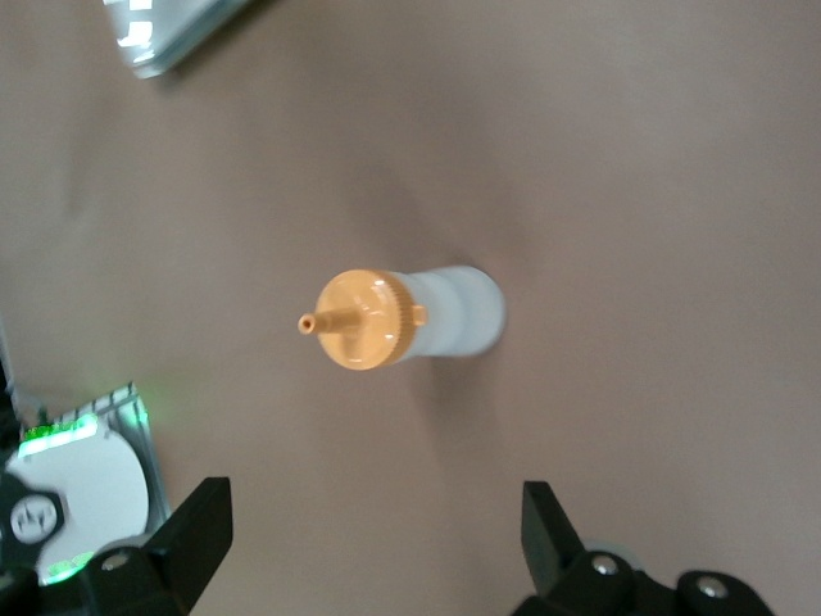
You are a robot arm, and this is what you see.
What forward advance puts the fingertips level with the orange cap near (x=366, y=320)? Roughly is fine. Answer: 9 centimetres
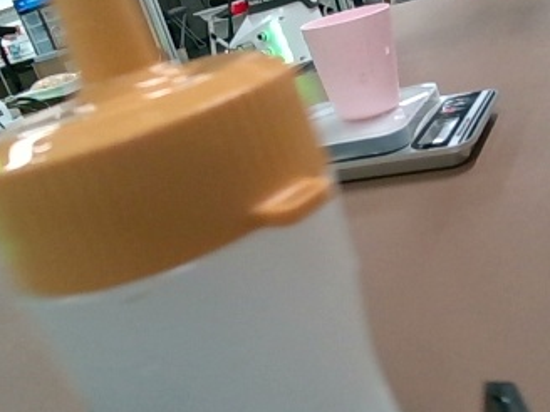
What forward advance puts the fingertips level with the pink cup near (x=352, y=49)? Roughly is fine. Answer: 37 centimetres
